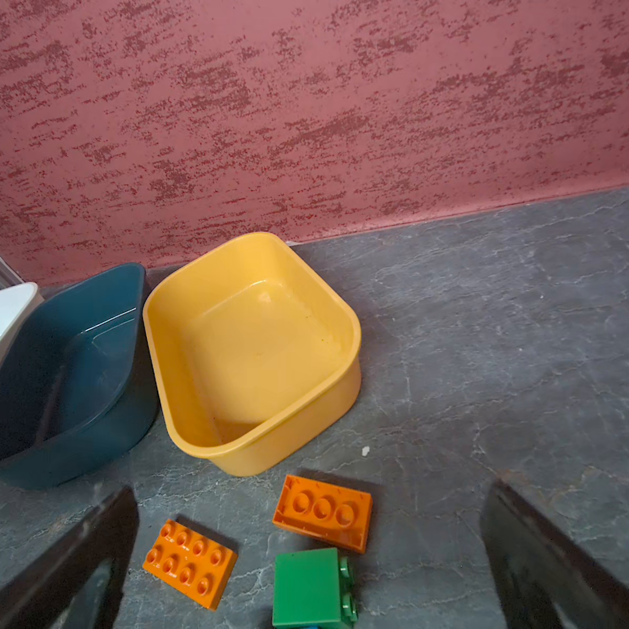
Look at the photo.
would the gripper's fingertips end up beyond the green lego at pixel (x=313, y=597) after going 3 cm forward?
Answer: no
Robot gripper question: is the oblong orange lego at pixel (x=320, y=509) more than 40 cm from the fingertips in a straight line?
Answer: no
